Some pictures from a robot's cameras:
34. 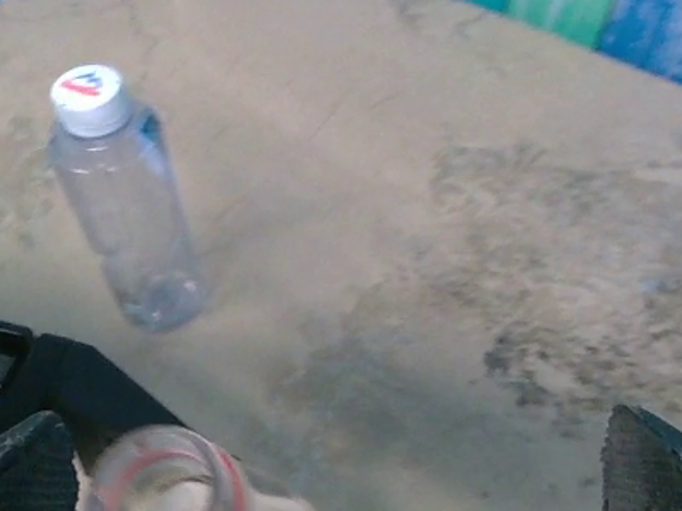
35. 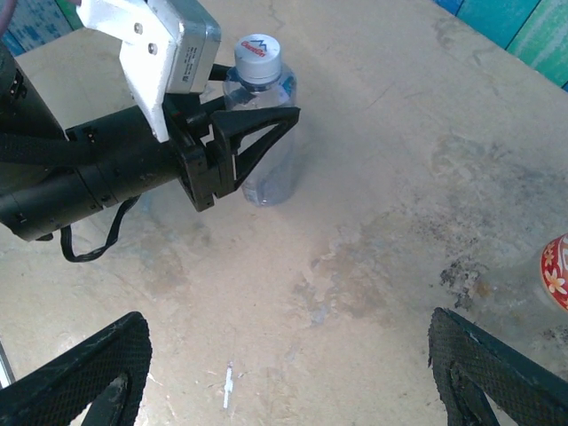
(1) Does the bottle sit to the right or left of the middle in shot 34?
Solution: left
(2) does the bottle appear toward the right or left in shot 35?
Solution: right
